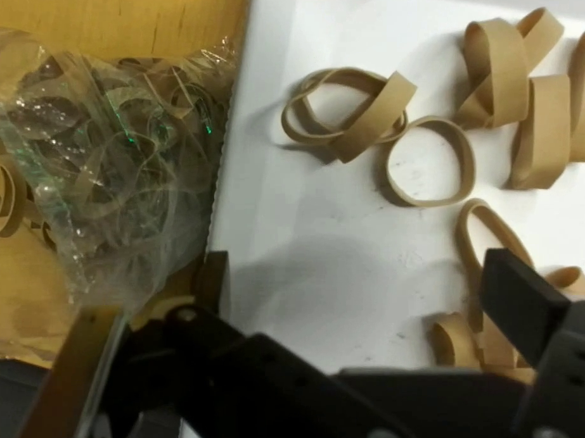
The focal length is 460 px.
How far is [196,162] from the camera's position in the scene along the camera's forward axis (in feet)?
0.86

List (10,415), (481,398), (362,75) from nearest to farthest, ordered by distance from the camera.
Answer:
(481,398), (362,75), (10,415)

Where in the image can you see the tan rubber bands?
(545, 130)

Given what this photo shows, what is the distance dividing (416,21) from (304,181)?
0.09 meters

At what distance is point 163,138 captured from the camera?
0.787 feet

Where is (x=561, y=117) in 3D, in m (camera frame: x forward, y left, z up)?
(0.200, -0.113, 0.043)

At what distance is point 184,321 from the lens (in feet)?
0.36

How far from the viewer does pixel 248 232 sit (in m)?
0.24

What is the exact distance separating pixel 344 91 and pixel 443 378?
0.16 meters

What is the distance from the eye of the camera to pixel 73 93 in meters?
0.19

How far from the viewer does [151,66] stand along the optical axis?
0.953ft

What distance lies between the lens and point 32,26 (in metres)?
0.38

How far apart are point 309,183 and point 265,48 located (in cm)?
6.8

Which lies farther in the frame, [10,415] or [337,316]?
[10,415]

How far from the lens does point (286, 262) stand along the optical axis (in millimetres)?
245

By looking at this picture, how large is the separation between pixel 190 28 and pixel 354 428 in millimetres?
365

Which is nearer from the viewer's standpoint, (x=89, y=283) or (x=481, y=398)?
(x=481, y=398)

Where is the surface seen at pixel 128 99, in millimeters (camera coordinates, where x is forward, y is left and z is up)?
(224, 80, 59)
